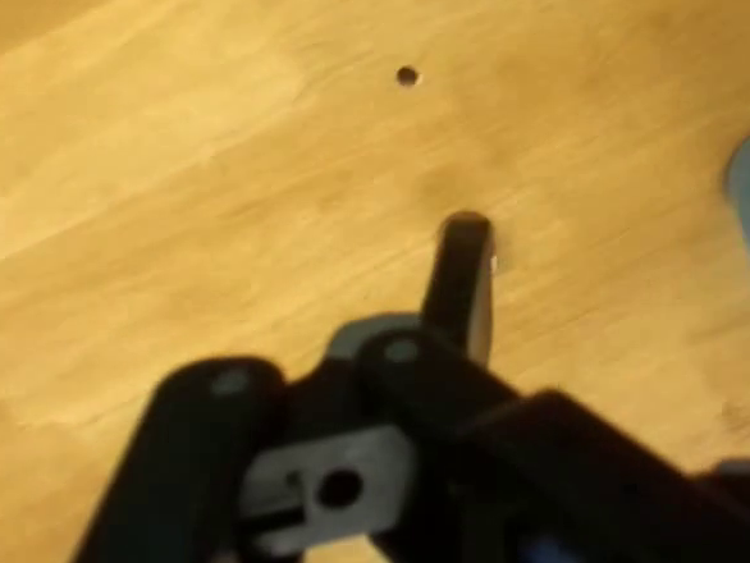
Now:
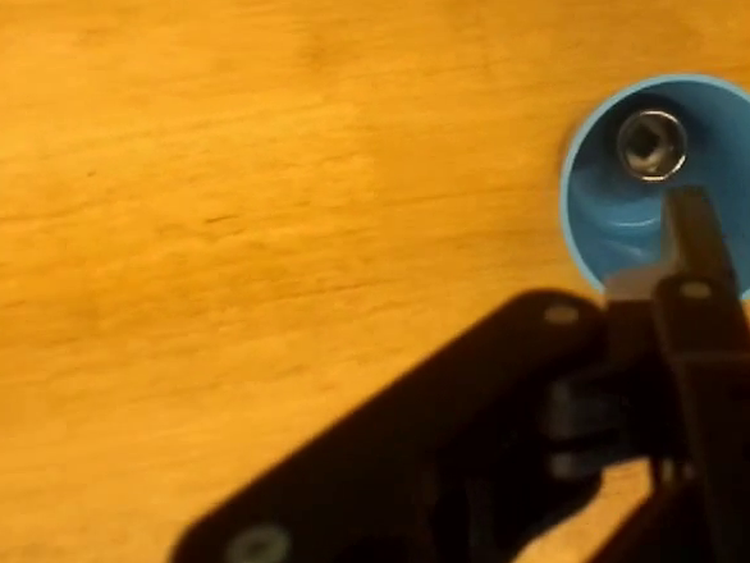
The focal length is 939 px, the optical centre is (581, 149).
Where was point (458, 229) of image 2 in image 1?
[648, 249]
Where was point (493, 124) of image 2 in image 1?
[650, 163]
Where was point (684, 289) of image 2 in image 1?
on the gripper
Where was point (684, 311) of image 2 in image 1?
on the gripper
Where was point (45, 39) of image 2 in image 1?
[296, 215]
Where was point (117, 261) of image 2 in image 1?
hidden
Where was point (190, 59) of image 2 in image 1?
[405, 193]
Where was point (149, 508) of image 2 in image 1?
hidden
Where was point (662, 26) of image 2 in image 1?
out of view
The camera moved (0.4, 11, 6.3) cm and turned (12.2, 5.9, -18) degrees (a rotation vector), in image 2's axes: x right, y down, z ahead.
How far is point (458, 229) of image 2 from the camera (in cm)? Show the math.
Match in image 1: (648, 249)
Lens distortion: small
Corrected for the turn = (648, 249) rotated by (-12.2, -5.9, 18) degrees = (485, 457)
Parallax in y = 457 − 229 = 228 px
Pixels from centre = 457 − 149 = 308 px
Depth = (focal length × move down − pixels from centre × move ahead) / parallax = (939 × 11 − 308 × 6.3) / 228 = (10329 − 1940.4) / 228 = 8388.6 / 228 = 36.8 cm
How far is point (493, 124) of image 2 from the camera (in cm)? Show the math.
Match in image 1: (650, 163)
Lens distortion: small
Corrected for the turn = (650, 163) rotated by (-12.2, -5.9, 18) degrees = (515, 369)
Parallax in y = 369 − 124 = 245 px
Pixels from centre = 369 − 149 = 220 px
Depth = (focal length × move down − pixels from centre × move ahead) / parallax = (939 × 11 − 220 × 6.3) / 245 = (10329 − 1386) / 245 = 8943 / 245 = 36.5 cm
